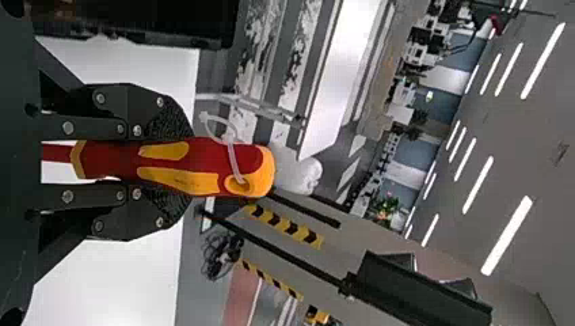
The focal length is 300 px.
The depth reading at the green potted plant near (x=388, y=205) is 1162.2 cm.
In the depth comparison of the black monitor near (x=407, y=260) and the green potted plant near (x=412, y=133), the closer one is the black monitor.
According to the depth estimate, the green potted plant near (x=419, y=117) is 1230.4 cm from the camera.
